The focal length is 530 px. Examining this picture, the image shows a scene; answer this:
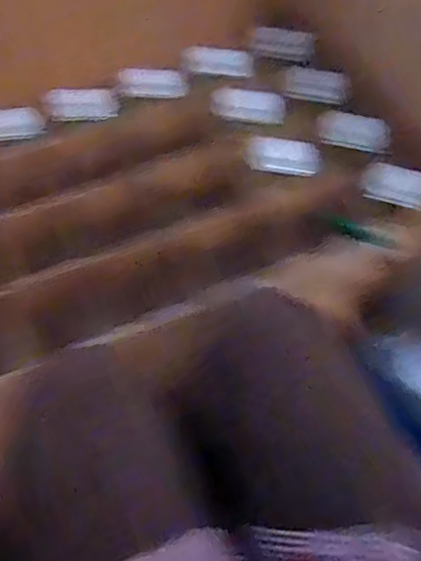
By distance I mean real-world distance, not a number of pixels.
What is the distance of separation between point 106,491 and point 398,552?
0.280m

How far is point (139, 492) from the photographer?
0.552m

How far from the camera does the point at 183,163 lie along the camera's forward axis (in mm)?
744

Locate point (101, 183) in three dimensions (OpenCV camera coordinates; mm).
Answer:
(-160, -144, 771)

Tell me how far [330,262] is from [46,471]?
1.250ft

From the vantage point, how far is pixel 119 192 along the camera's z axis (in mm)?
758

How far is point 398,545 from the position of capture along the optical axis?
0.419 metres

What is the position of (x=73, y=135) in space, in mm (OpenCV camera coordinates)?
(-207, -221, 788)

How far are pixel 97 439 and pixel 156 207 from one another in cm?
34.0

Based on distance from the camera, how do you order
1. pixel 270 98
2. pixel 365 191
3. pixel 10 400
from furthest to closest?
1. pixel 270 98
2. pixel 365 191
3. pixel 10 400

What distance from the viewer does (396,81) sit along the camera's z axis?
4.657 feet

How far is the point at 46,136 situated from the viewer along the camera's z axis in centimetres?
77.7

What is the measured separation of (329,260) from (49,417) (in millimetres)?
354

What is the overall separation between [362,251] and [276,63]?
31.3 cm

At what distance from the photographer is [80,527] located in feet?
1.745

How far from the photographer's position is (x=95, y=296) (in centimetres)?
66.6

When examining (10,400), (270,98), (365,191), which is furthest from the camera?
(270,98)

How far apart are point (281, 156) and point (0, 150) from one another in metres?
0.405

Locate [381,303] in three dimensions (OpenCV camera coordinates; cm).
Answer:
(23.5, 2.9, 73.4)

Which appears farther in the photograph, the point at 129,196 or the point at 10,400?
the point at 129,196

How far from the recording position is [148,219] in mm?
762

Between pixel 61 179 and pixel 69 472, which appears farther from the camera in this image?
pixel 61 179

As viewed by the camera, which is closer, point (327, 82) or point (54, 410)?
point (54, 410)
